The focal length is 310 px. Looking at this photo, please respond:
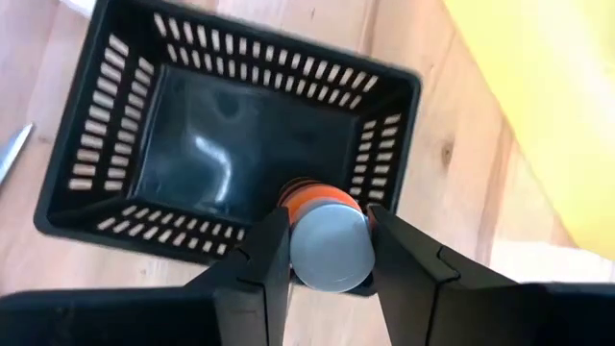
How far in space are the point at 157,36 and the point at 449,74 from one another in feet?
0.61

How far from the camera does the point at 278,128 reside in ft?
0.65

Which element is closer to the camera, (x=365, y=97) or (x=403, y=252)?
(x=403, y=252)

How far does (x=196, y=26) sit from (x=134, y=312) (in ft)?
0.47

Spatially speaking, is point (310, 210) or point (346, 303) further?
point (346, 303)

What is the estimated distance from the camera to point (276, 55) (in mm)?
156

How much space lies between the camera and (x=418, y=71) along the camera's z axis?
0.21 metres

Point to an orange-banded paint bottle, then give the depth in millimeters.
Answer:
(329,235), 92 millimeters

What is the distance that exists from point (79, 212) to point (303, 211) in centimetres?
11.5

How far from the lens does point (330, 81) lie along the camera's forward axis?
0.555 feet

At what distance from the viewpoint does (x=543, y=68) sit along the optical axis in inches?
6.81

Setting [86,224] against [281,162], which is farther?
[281,162]

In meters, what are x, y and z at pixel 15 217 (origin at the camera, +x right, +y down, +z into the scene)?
(-0.164, 0.026, 0.176)

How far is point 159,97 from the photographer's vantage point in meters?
0.19

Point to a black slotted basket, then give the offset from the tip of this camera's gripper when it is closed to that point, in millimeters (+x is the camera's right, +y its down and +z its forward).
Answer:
(221, 163), offset (-62, -23, 82)

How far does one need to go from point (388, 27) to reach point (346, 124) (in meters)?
0.07

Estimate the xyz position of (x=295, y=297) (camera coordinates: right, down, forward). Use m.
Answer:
(-0.006, 0.079, 0.197)

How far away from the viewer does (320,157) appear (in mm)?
200

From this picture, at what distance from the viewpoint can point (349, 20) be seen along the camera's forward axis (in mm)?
208
